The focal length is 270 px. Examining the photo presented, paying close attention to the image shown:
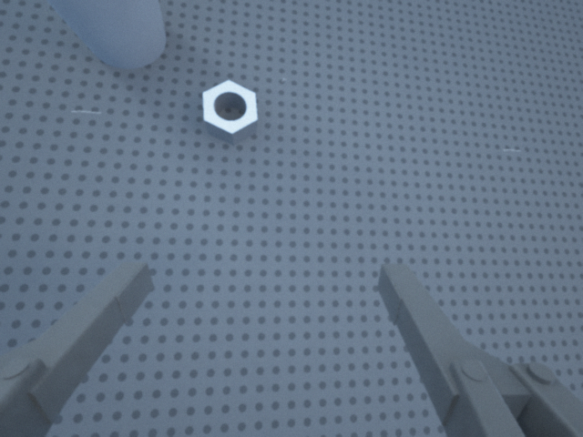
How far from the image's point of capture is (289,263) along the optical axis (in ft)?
0.663

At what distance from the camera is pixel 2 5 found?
0.688 feet

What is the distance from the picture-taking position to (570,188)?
259 millimetres

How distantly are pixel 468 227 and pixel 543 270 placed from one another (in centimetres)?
7.8

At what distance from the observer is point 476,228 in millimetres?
234

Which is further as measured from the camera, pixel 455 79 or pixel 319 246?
pixel 455 79

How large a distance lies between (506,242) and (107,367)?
324mm

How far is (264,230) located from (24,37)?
24.1 centimetres

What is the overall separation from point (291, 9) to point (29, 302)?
31.6 cm

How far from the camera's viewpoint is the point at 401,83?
254mm

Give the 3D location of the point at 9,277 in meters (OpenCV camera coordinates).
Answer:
(-0.184, 0.038, 0.173)

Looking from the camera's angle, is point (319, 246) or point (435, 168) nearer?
point (319, 246)

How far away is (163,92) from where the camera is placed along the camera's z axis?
215 millimetres

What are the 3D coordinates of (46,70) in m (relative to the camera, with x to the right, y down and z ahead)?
(-0.189, -0.114, 0.204)

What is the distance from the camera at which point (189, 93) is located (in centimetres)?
21.9

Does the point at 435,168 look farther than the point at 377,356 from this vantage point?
Yes

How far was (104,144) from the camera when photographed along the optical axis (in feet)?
0.655
